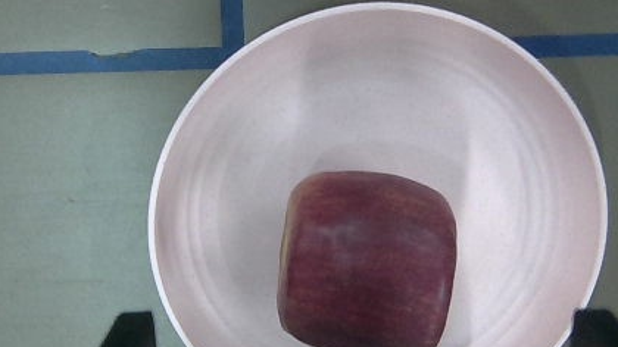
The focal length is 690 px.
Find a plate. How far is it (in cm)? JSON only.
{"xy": [406, 90], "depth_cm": 30.2}
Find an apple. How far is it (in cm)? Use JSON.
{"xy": [370, 237], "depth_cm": 24.7}
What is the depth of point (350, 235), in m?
0.248
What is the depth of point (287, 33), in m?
0.273
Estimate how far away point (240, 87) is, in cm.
28.9
